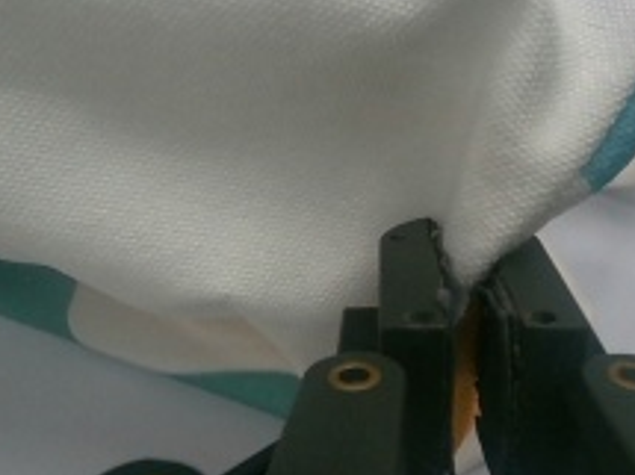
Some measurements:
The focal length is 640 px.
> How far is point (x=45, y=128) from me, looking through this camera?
Somewhere near 0.12 m.
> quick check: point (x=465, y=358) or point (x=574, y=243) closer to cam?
point (x=465, y=358)
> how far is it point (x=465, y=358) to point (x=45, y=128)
Estimated: 0.08 m.
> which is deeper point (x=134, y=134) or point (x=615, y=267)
The farther one is point (x=615, y=267).
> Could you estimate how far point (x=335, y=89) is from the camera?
It's about 0.10 m away.
